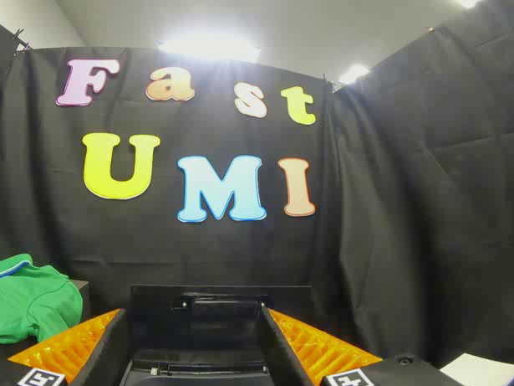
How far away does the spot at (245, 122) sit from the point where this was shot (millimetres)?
approx. 1261 millimetres
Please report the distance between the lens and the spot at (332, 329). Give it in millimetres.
approx. 1093 millimetres
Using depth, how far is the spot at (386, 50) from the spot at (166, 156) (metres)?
approx. 2.918 metres
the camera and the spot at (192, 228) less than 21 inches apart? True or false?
false
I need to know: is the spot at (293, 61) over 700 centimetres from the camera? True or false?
false
